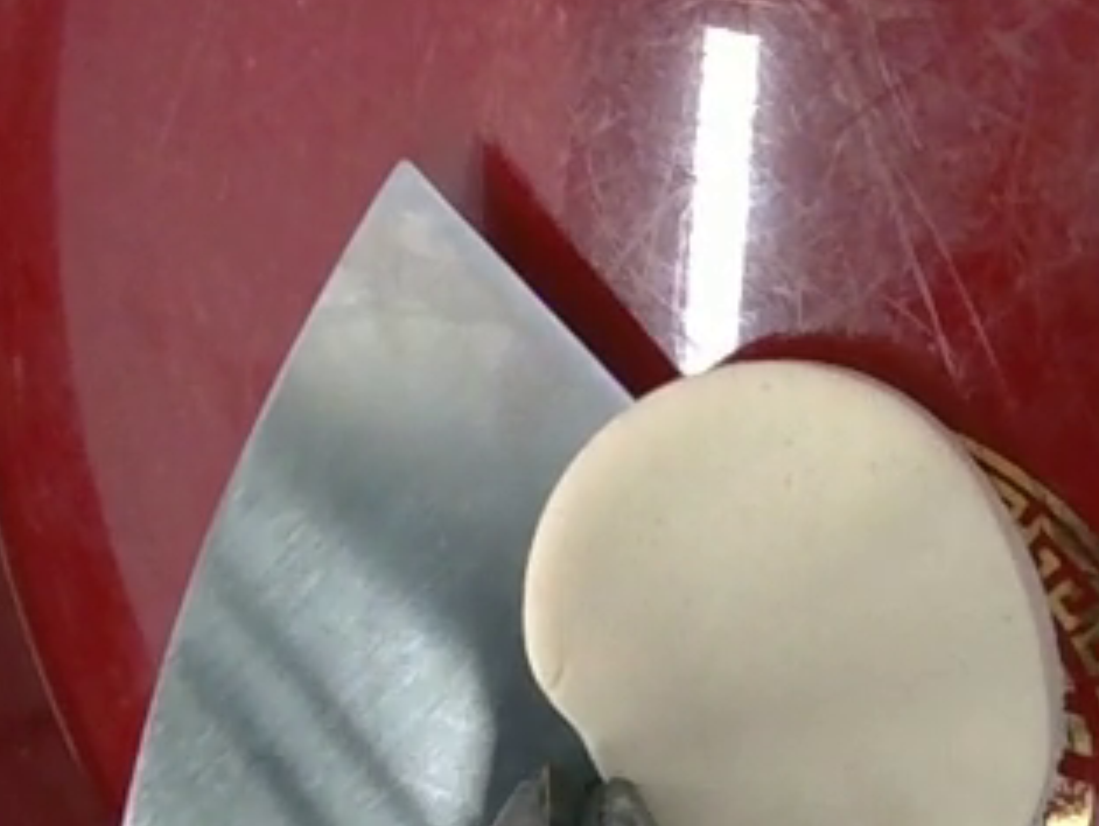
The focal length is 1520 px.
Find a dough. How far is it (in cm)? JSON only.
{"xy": [789, 621], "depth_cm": 14.0}
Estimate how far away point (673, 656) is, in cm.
14.6
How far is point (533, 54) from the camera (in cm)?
14.2
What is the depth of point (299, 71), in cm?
15.9
